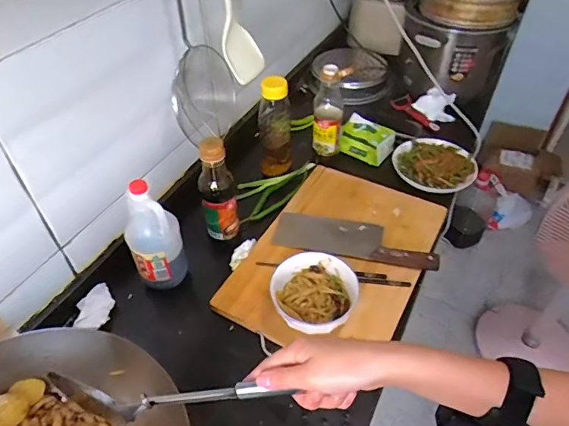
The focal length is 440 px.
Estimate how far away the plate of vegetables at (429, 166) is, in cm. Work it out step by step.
Edge pixels: (393, 166), (477, 166)
Real size ≈ 18.4 cm
Size in the image = 477 − 393 = 84 px
Depth = focal length × real size ÷ size in the image = 440 × 18.4 ÷ 84 = 96.4 cm
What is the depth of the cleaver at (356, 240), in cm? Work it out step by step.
Edge pixels: (276, 227), (438, 255)
Real size ≈ 30.8 cm
Size in the image = √((438 − 276)² + (255 − 227)²) = 164 px
Depth = focal length × real size ÷ size in the image = 440 × 30.8 ÷ 164 = 82.6 cm
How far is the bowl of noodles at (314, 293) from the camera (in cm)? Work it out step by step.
Edge pixels: (269, 293), (359, 293)
Real size ≈ 14.4 cm
Size in the image = 359 − 269 = 90 px
Depth = focal length × real size ÷ size in the image = 440 × 14.4 ÷ 90 = 70.4 cm
